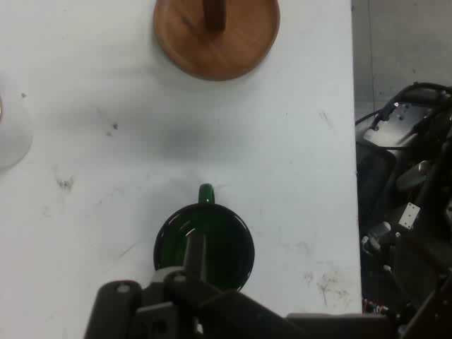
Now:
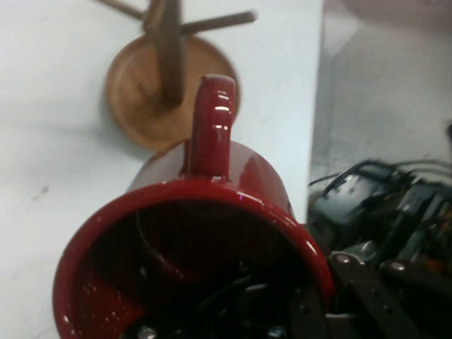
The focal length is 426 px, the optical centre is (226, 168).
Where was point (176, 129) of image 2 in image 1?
[222, 54]
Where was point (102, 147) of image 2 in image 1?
[158, 80]
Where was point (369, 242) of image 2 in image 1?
[424, 162]
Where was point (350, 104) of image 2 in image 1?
[390, 36]
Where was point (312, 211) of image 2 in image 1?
[362, 144]
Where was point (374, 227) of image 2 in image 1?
[428, 147]
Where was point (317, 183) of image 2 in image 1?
[364, 120]
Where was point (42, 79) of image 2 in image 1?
[97, 27]
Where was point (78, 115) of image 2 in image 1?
[133, 54]
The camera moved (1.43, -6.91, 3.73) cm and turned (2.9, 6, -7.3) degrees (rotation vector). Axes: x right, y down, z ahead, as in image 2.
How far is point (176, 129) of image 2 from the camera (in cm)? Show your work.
Match in image 1: (222, 54)
Lens distortion: small
Without the rotation = (222, 54) rotated by (-2.9, -6, 7.3) degrees = (191, 74)
Disparity in y = 74 − 129 = -55 px
Pixels from centre = 74 − 168 = -94 px
Depth = (focal length × move down − pixels from centre × move ahead) / disparity = (426 × (-6.91) − (-94) × 3.73) / (-55) = (-2943.66 − (-350.62)) / (-55) = -2593.04 / (-55) = 47.1 cm
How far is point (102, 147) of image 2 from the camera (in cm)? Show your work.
Match in image 1: (158, 80)
Lens distortion: small
Without the rotation = (158, 80) rotated by (-2.9, -6, 7.3) degrees = (123, 90)
Disparity in y = 90 − 147 = -57 px
Pixels from centre = 90 − 168 = -78 px
Depth = (focal length × move down − pixels from centre × move ahead) / disparity = (426 × (-6.91) − (-78) × 3.73) / (-57) = (-2943.66 − (-290.94)) / (-57) = -2652.72 / (-57) = 46.5 cm
